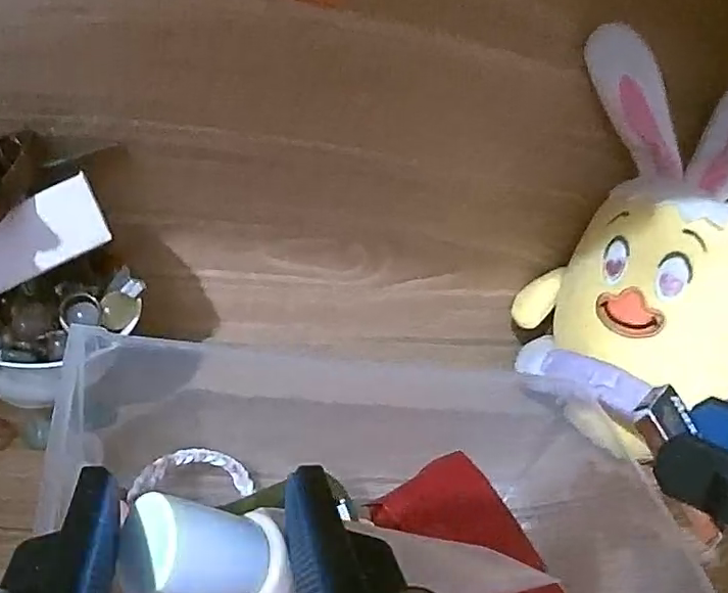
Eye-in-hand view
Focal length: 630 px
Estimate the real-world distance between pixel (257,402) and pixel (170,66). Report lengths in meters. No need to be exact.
~0.18 meters.

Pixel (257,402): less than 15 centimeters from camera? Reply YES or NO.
NO.

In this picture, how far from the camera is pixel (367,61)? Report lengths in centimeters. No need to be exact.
~34 centimeters.

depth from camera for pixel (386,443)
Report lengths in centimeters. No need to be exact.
~31 centimeters.

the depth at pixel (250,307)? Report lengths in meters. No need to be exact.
~0.39 meters.

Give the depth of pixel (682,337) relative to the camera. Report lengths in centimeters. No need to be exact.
~34 centimeters.

